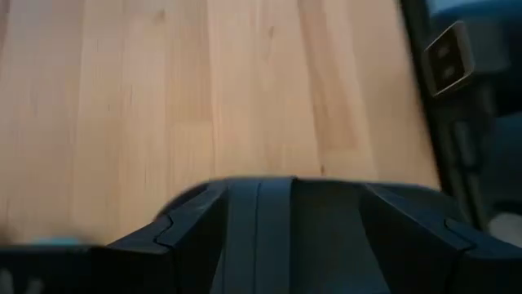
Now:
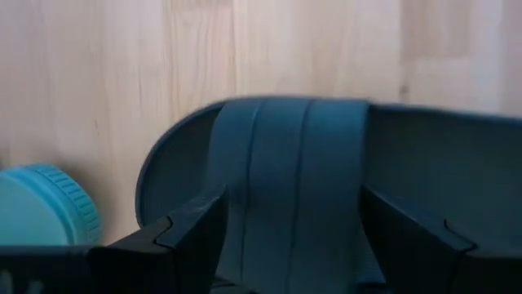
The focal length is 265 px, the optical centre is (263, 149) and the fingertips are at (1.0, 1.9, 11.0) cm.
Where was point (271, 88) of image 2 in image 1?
[239, 171]
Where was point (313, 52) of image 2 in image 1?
[265, 148]
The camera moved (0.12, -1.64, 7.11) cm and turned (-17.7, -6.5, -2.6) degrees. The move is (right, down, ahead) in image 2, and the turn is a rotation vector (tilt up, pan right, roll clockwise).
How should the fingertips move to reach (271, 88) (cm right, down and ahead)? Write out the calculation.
Same point in image 1: (239, 171)
Lens distortion: small
With the camera's turn undone = (239, 171) rotated by (17.7, 6.5, 2.6) degrees = (270, 88)
Disparity in x = 270 - 271 = -1 px, too small to triangulate
Depth ~ 14.8 cm
Right of the camera = (x - centre x) * depth / focal length = (271 - 263) * 14.8 / 265 = 0.4 cm
Down from the camera = (y - centre y) * depth / focal length = (88 - 149) * 14.8 / 265 = -3.4 cm
From the fingertips = (right, down, depth) - fingertips = (0.4, -3.4, 14.8) - (1.0, 1.9, 11.0) = (-0.6, -5.3, 3.8) cm
Between the fingers? no
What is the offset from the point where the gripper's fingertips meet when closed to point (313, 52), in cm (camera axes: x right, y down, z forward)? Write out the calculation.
Same point in image 1: (265, 148)
Lens distortion: small
With the camera's turn undone = (265, 148) rotated by (17.7, 6.5, 2.6) degrees = (298, 64)
Disparity in x = 298 - 313 = -15 px
Pixels from centre = 298 - 263 = 35 px
Depth = (focal length * move right - pixels from centre * move ahead) / disparity = (265 * 0.12 - 35 * 7.11) / (-15) = (31.8 - 248.85) / (-15) = -217.05 / (-15) = 14.5 cm
Right of the camera = (x - centre x) * depth / focal length = (313 - 263) * 14.5 / 265 = 2.7 cm
Down from the camera = (y - centre y) * depth / focal length = (52 - 149) * 14.5 / 265 = -5.3 cm
From the fingertips = (right, down, depth) - fingertips = (2.7, -5.3, 14.5) - (1.0, 1.9, 11.0) = (1.7, -7.2, 3.5) cm
Between the fingers? no
